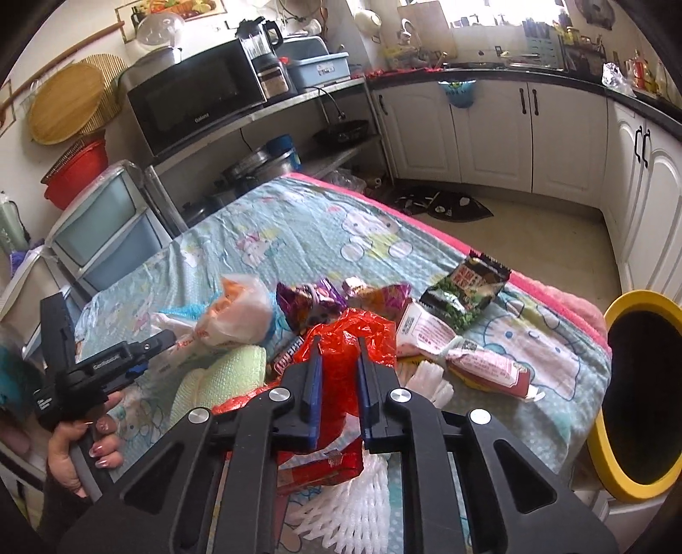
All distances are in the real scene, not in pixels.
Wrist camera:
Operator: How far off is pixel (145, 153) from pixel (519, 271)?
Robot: I'd say 1416 millimeters.
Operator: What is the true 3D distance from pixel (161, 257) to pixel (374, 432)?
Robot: About 683 millimeters apart.
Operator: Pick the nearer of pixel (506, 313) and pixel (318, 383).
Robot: Going with pixel (318, 383).
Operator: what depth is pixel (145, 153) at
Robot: Roughly 578 millimeters.
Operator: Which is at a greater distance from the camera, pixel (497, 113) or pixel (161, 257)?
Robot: Looks like pixel (497, 113).
